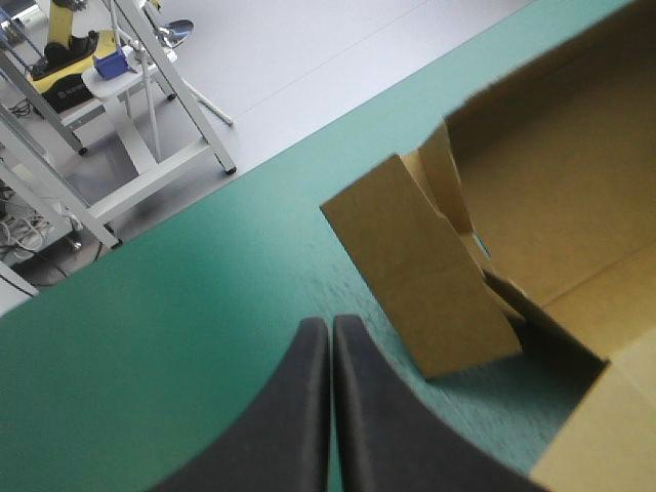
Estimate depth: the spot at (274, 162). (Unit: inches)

29.2 in

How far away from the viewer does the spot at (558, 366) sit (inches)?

16.0 in

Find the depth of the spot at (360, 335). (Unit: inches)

4.1 in

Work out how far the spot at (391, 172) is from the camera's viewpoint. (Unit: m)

0.354 m

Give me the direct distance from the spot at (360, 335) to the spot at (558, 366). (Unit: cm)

36.4 cm

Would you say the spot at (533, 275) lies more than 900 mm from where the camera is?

no

